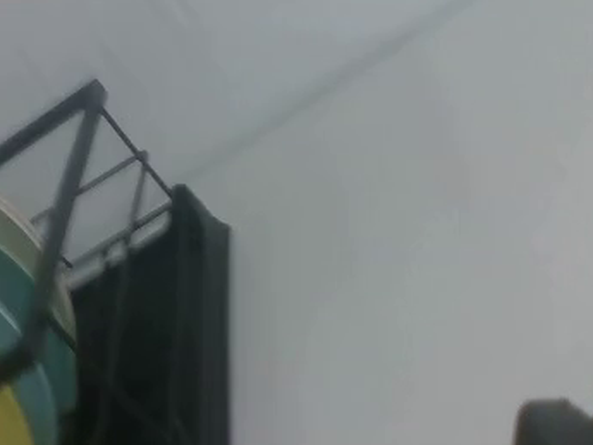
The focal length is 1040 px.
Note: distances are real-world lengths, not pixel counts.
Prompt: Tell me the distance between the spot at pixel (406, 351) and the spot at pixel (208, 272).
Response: 183 mm

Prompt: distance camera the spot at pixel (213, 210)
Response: 763 mm

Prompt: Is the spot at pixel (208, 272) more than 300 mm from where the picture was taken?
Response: yes

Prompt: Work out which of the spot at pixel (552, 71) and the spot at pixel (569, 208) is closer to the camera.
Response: the spot at pixel (569, 208)

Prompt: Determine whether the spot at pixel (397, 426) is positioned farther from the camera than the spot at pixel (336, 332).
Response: no

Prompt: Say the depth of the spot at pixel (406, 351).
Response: 484 mm

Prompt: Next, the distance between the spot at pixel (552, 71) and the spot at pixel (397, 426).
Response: 264 mm

